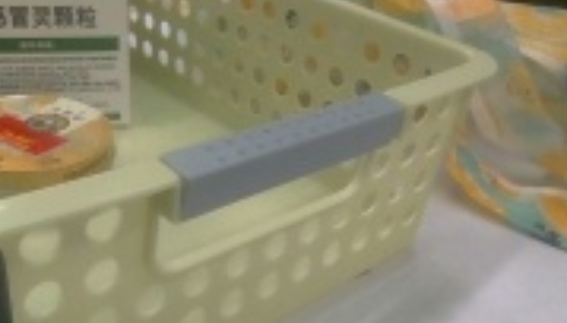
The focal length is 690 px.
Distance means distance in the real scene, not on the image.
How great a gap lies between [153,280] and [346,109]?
0.070m

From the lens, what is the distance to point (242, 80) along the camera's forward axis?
0.338 m

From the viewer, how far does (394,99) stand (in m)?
0.205

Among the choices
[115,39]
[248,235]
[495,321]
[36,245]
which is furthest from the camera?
[115,39]

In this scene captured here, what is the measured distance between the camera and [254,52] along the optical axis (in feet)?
1.069

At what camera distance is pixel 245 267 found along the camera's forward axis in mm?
202

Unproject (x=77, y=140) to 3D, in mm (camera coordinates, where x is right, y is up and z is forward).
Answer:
(-84, 8, 281)

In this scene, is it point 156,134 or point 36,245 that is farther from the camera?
point 156,134

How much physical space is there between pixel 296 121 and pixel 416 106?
4.5 centimetres

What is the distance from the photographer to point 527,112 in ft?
1.215

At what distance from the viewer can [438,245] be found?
288mm

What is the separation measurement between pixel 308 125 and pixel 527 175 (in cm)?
20.6

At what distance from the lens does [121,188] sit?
14.6 cm

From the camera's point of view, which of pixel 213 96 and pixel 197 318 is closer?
pixel 197 318

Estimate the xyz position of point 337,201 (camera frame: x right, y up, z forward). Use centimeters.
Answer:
(1.7, -1.3, 21.9)

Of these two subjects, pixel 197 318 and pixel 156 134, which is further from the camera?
pixel 156 134

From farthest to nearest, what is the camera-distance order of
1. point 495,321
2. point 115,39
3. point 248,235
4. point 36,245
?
1. point 115,39
2. point 495,321
3. point 248,235
4. point 36,245

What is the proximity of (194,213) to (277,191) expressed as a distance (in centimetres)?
14.9

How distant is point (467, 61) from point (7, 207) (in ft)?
0.561

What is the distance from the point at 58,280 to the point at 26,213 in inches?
0.93

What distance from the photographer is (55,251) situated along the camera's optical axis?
145mm

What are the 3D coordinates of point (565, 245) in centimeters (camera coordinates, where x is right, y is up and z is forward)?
(12.1, -3.7, 29.6)

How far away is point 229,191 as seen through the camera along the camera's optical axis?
162 mm
